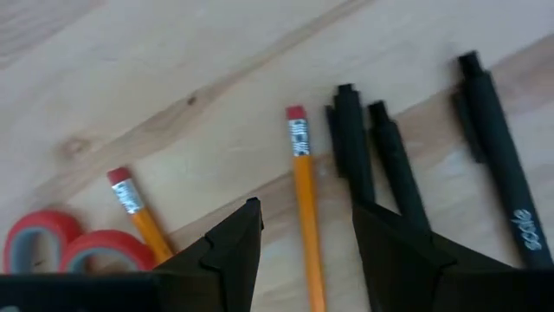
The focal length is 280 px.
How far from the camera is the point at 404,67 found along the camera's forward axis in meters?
0.103

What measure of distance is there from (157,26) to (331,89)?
0.068 metres

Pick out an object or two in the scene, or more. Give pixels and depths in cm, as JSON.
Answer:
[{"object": "scissors handles", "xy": [64, 247], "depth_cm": 11.1}]

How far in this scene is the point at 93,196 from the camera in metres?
0.114

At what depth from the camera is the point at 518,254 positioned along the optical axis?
11.5 centimetres

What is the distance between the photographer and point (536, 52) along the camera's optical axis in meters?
0.101

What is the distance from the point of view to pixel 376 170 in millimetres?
110

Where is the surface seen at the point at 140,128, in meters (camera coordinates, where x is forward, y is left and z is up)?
(0.109, 0.054, 0.012)

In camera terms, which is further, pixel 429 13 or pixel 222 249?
pixel 429 13

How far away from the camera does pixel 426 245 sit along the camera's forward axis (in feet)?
0.219

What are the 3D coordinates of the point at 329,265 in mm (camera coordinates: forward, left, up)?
(119, -21, -46)

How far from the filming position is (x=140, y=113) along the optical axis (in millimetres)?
108

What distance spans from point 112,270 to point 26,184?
5.0cm

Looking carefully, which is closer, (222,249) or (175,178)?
(222,249)

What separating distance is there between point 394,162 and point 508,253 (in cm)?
6.6

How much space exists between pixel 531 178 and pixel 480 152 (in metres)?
0.026

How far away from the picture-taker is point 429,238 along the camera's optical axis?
7.1 cm
